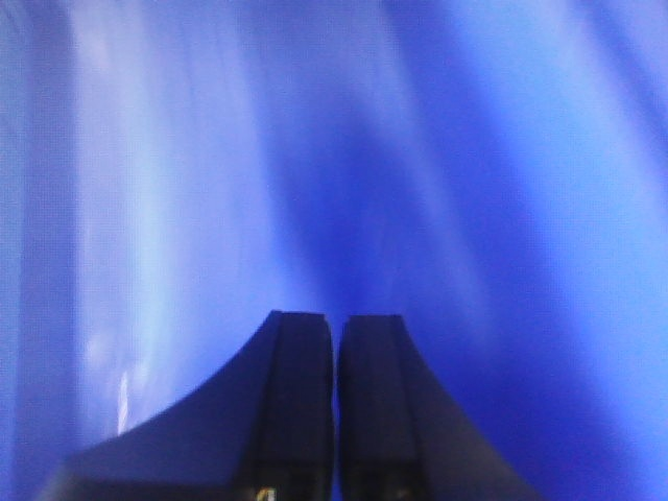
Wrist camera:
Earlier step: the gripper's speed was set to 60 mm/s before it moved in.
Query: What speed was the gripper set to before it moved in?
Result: 60 mm/s
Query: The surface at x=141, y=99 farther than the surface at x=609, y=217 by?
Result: 87 mm
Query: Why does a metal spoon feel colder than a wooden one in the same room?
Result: Metal conducts heat away from your hand faster than wood does.
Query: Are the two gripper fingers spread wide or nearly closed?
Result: Nearly closed
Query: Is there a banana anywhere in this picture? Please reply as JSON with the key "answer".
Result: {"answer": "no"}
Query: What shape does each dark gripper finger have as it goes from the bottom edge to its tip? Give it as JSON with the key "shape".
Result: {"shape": "tapered"}
